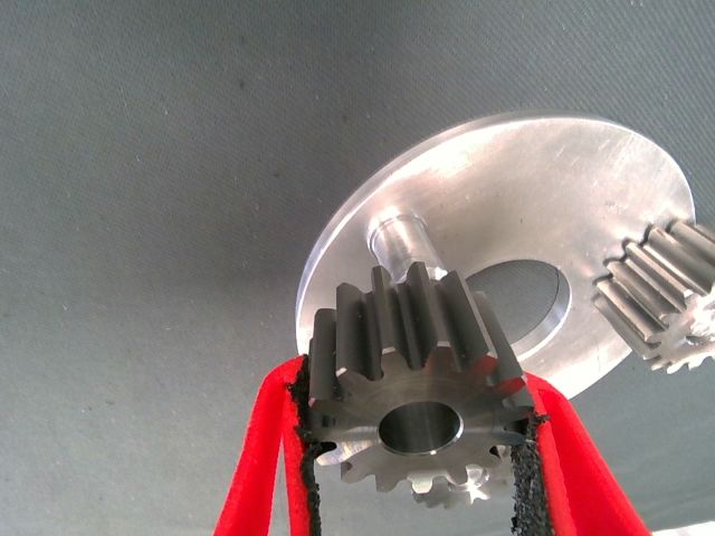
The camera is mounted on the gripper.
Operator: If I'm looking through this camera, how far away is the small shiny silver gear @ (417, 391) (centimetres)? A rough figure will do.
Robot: Roughly 7cm.
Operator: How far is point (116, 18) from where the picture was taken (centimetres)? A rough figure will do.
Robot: Roughly 8cm.
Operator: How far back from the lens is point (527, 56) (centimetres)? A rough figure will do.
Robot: Roughly 10cm.
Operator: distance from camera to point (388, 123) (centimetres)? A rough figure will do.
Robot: Roughly 11cm.
